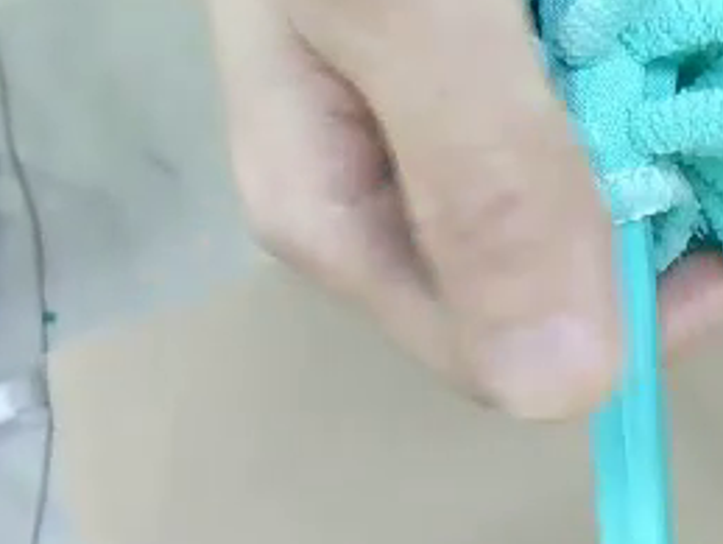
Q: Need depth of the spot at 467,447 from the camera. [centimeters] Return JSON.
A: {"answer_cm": 41.5}
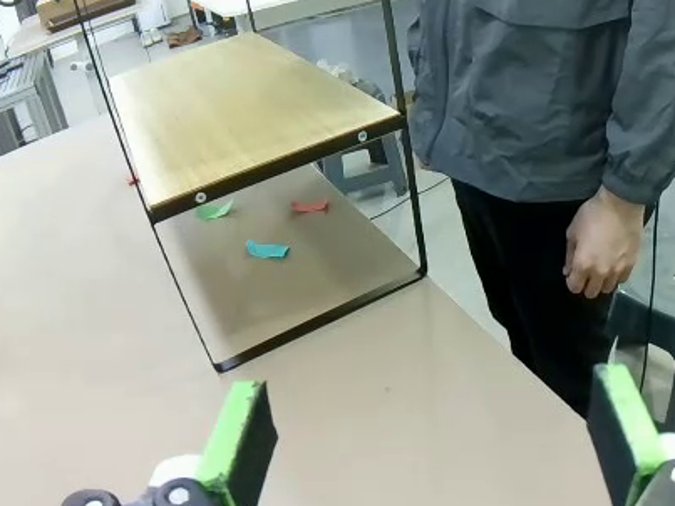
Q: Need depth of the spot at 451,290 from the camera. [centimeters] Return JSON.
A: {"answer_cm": 177.8}
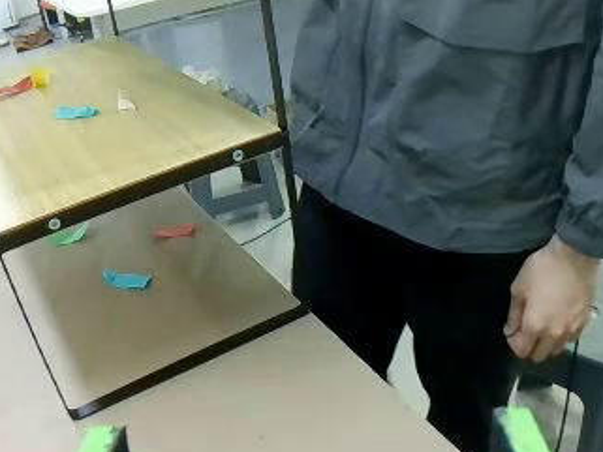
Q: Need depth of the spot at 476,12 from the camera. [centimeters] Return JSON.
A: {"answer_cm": 49.3}
